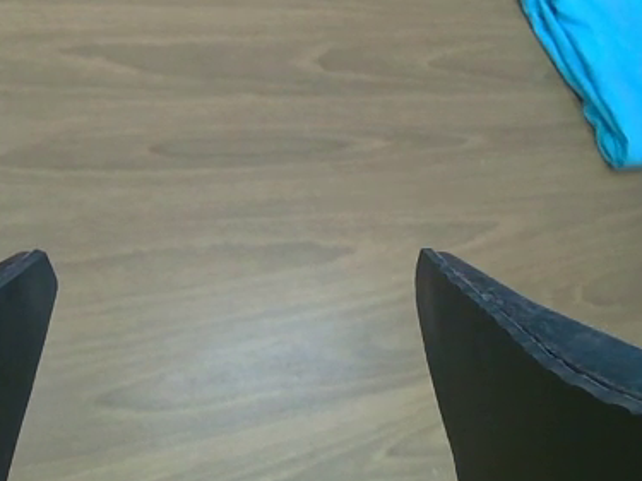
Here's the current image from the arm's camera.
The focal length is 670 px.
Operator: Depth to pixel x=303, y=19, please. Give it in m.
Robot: 0.51
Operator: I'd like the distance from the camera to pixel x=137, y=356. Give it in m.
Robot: 0.37
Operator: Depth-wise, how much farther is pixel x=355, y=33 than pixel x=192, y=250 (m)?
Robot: 0.13
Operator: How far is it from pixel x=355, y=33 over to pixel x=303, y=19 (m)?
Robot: 0.05
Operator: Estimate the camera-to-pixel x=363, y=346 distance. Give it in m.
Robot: 0.44
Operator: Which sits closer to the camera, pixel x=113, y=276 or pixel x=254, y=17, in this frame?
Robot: pixel x=113, y=276
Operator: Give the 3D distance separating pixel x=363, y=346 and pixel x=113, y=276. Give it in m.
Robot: 0.16
